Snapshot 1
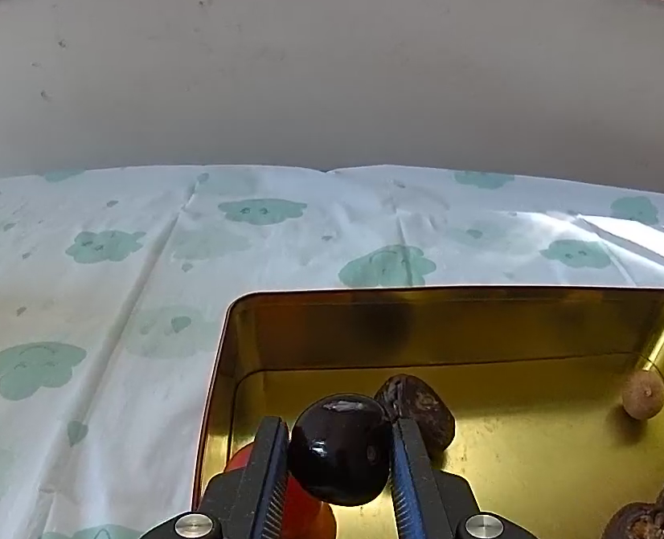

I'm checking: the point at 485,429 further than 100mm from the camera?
yes
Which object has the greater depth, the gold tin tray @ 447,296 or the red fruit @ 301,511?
the gold tin tray
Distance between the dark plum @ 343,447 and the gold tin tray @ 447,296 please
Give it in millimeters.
126mm
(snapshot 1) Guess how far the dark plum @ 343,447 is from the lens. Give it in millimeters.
106mm
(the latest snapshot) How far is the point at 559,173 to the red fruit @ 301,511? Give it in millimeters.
561mm
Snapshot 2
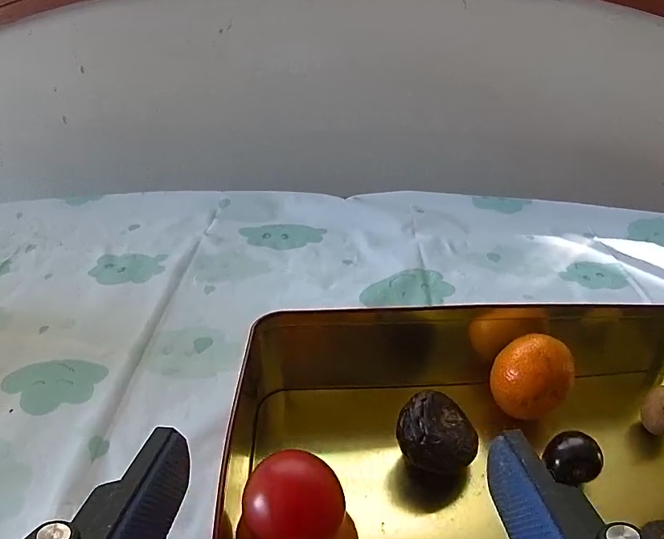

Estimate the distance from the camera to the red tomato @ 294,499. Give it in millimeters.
126mm
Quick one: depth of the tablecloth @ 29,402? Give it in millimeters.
226mm
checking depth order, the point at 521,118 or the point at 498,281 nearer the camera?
the point at 498,281
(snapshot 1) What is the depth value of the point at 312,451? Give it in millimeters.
107mm
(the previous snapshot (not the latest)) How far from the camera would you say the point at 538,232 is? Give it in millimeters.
368mm
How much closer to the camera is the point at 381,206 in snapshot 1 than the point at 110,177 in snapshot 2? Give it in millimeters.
215mm
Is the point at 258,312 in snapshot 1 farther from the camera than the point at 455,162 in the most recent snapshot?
no
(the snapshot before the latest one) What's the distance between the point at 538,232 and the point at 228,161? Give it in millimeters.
373mm
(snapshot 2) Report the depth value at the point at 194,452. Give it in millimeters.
206mm
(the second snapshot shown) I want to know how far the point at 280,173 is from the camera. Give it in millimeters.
586mm
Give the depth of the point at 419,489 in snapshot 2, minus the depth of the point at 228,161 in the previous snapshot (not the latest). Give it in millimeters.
-394mm
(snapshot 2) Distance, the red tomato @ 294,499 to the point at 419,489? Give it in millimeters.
84mm
